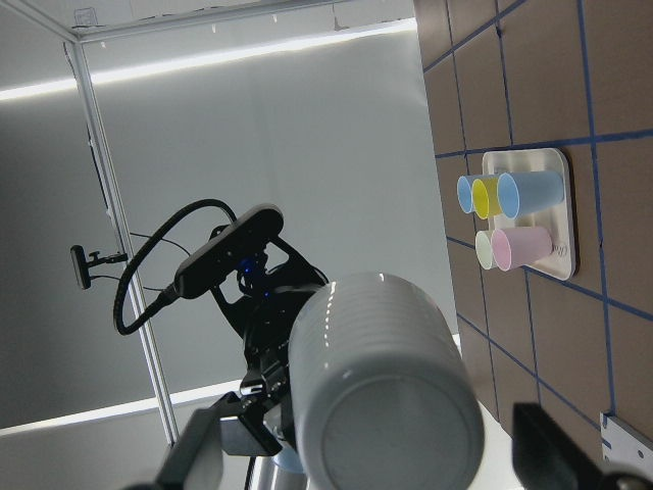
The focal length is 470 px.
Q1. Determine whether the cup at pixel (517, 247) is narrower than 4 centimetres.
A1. no

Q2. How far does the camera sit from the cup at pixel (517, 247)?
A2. 813 millimetres

